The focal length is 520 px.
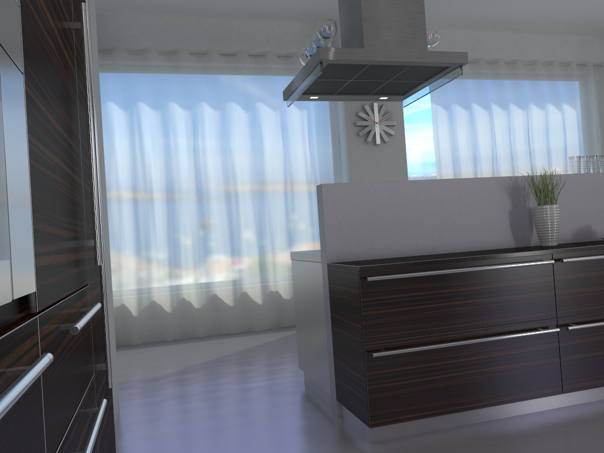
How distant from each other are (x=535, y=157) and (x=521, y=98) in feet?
2.60

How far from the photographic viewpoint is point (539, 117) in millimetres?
6871

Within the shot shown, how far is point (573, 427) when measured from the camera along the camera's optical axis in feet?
8.30

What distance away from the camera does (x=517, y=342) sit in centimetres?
269

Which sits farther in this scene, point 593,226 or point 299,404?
point 593,226

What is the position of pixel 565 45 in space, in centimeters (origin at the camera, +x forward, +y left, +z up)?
(714, -360, 247)

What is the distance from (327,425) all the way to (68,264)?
1.86m

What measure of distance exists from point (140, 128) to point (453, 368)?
13.9 ft

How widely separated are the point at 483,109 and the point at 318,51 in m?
4.24

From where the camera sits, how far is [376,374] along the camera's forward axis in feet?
8.13

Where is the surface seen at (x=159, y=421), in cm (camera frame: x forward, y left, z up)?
(303, 82, -113)

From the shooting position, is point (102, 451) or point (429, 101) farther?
point (429, 101)

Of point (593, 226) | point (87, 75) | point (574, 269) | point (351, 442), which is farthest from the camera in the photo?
point (593, 226)

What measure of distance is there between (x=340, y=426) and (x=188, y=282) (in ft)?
10.5

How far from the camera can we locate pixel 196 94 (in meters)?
5.70

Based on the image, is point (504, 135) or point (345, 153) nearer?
point (345, 153)

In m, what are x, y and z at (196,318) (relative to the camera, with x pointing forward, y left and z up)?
(5.57, 1.12, -0.98)

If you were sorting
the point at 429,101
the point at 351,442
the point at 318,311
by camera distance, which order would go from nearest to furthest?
the point at 351,442
the point at 318,311
the point at 429,101

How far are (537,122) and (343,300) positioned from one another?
5.37 meters

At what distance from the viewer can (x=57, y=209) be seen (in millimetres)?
1273

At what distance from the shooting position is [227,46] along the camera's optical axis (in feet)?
19.3

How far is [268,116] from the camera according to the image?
590cm

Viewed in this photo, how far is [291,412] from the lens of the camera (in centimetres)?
303
